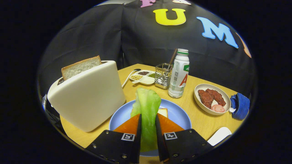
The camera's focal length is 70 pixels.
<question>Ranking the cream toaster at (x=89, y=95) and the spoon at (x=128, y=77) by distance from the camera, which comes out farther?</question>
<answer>The spoon</answer>
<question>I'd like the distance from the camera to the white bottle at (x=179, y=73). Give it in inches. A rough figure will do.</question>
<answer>9 inches</answer>
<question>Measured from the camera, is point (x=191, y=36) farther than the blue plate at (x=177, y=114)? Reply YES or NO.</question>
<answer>YES</answer>
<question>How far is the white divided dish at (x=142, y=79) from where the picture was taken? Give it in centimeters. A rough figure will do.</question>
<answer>39 centimeters</answer>
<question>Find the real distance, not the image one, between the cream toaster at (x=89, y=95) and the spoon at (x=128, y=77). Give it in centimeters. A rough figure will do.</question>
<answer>29 centimeters</answer>
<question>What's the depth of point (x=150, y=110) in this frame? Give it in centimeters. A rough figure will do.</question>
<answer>13 centimeters</answer>
